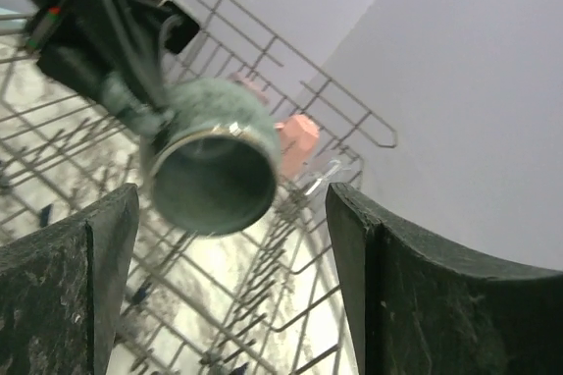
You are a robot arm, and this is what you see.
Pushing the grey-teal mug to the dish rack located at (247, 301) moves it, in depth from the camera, farther
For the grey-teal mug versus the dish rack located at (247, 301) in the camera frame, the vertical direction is up.
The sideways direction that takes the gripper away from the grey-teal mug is right.
